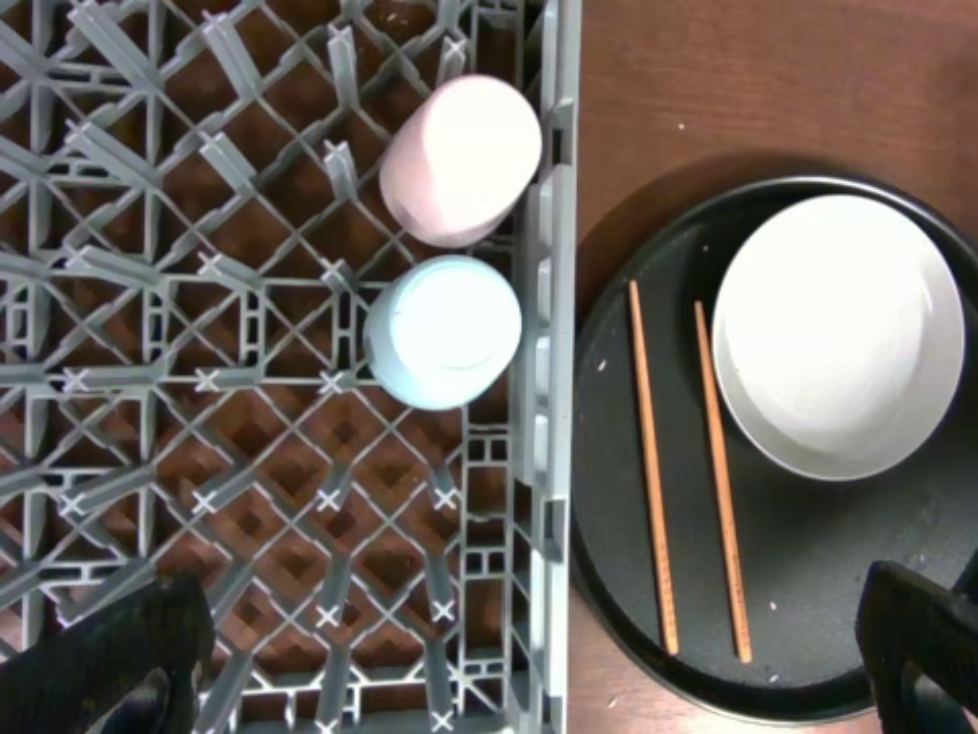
Does pushing the gripper 70 cm ahead make its fingertips overshoot the bowl located at (838, 308)? Return a boolean.
true
Consider the chopstick located at (634, 304). Is the bowl located at (838, 308) to its right or its left in the image?
right
Is 62 cm of forward travel too little to carry the fingertips to the point where they line up with the chopstick located at (634, 304)? Return a boolean.
false
